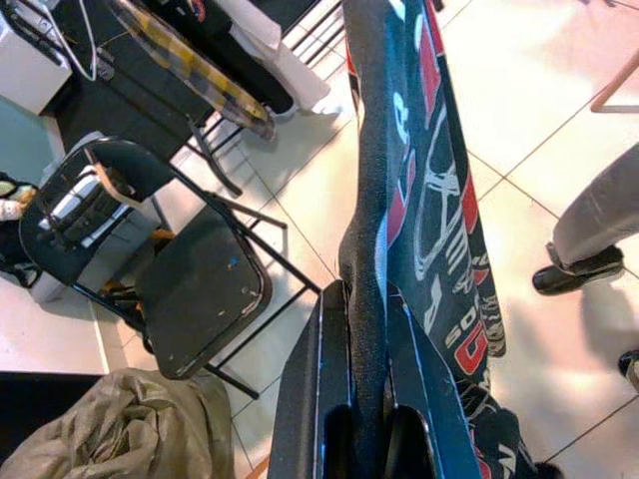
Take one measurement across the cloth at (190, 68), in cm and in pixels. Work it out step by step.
Real size ≈ 9.1 cm
Endpoints: (181, 79), (201, 56)
Apparent size = √((201 - 181)² + (79 - 56)²) = 30 px
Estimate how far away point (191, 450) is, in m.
1.047
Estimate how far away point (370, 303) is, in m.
0.075
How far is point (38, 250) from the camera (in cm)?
89.1
